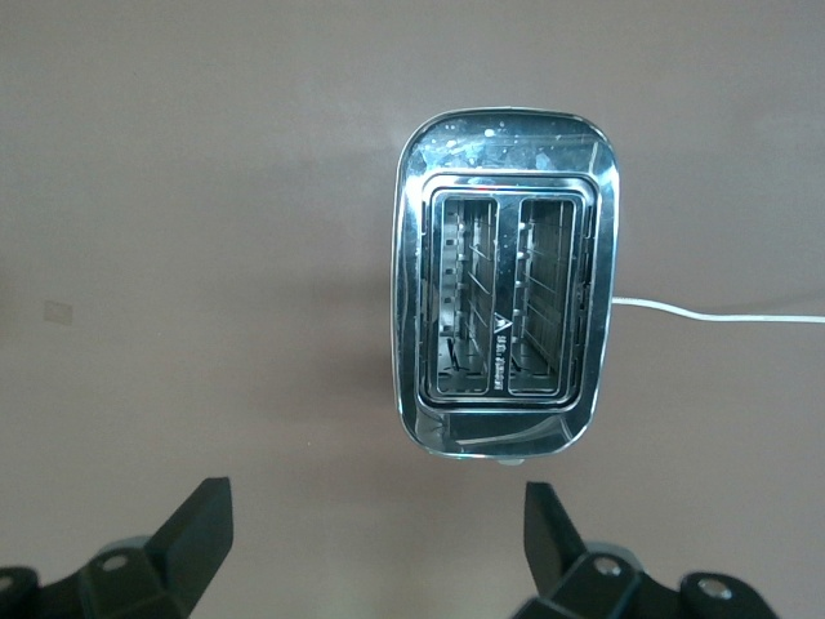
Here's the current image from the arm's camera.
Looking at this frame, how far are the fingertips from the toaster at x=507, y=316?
About 0.209 metres
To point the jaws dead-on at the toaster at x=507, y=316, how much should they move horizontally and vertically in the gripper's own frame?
Right by 0.077 metres, up by 0.034 metres
